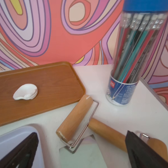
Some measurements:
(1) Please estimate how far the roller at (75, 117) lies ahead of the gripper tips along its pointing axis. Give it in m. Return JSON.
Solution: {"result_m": 0.088}
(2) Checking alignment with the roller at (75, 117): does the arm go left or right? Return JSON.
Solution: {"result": "left"}
